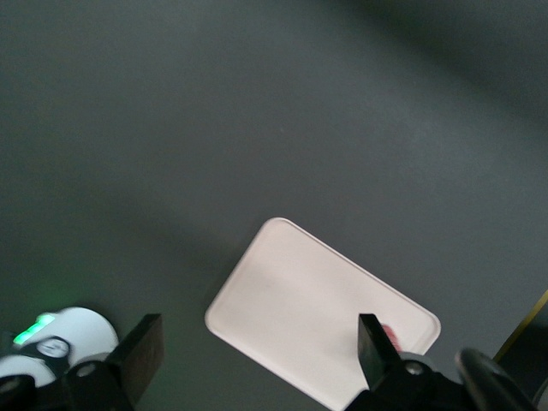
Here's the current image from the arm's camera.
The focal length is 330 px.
**From where this photo was taken, how far away is the tray at (x=300, y=290)? I need it in mm. A rough figure will do.**
roughly 601 millimetres

**Is the distance from the camera to point (x=381, y=217) smaller than the distance from the camera to point (x=492, y=383)? (yes/no)**
no

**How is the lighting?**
Dim, with soft shadows

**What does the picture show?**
A pale, rounded rectangular tray lies on a dark grey surface, with black gripper fingers and part of a white device with a green light at the bottom edge.

**Determine whether point (x=206, y=290) is positioned at a distance of less than 980 millimetres from the camera. (yes/no)**
yes

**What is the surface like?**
Plain, dark grey

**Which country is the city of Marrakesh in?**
Marrakesh is in Morocco.

**Let me check the distance from point (x=402, y=50) to the tray at (x=300, y=290). I need it in mm. A rough figure will do.**
roughly 449 millimetres

